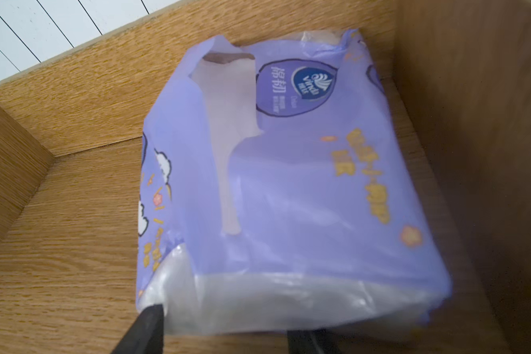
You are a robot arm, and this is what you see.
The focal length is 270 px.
true width of the purple tissue pack at column 289, row 182 = 0.09 metres
the purple tissue pack at column 289, row 182 camera distance = 0.08 metres
